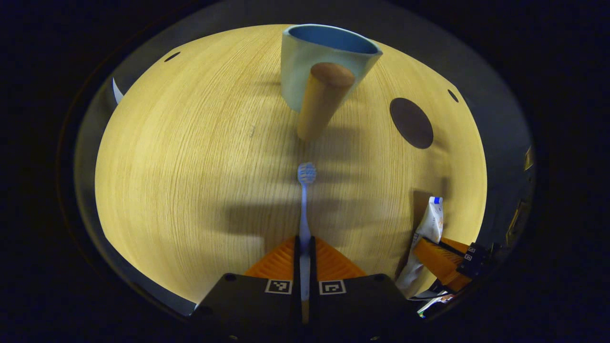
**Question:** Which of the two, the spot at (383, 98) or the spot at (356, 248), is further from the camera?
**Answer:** the spot at (383, 98)

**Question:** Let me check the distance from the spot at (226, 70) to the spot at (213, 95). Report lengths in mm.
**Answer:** 62 mm

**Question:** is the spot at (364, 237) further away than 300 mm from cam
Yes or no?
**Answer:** no

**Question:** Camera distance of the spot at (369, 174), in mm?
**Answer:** 170 mm

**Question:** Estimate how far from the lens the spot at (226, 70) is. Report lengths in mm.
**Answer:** 162 mm

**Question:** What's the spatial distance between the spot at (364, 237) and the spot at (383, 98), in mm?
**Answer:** 233 mm

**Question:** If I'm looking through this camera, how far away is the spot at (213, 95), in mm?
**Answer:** 156 mm

